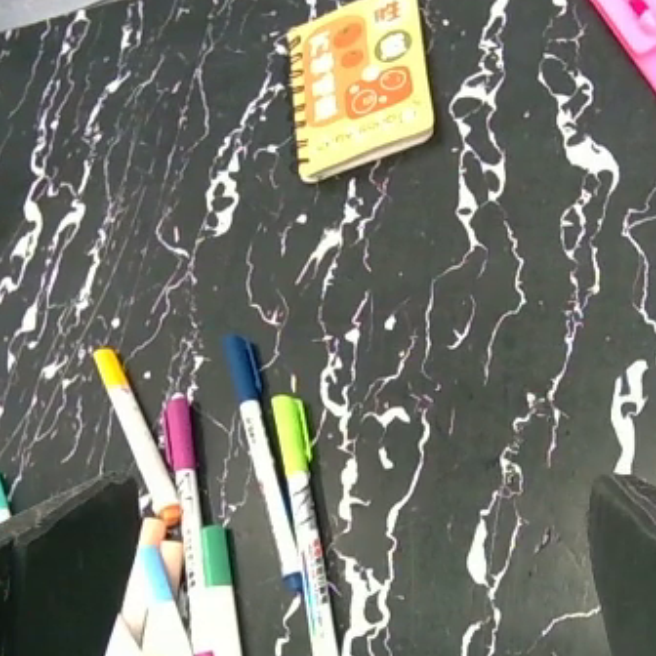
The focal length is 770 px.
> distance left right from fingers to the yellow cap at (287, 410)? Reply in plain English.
Approximately 46 millimetres to the left.
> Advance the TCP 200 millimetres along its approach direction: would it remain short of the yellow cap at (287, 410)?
No.
